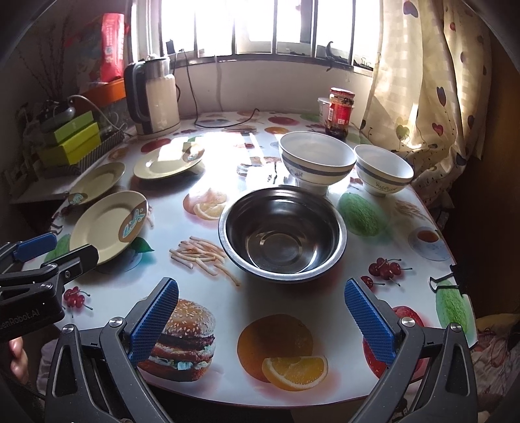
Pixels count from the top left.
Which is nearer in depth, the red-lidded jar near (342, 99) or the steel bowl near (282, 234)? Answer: steel bowl
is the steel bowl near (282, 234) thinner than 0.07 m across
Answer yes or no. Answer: no
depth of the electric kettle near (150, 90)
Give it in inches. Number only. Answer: 15.3
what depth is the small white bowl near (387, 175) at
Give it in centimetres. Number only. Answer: 23.7
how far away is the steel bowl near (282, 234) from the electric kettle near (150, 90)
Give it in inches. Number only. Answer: 20.0
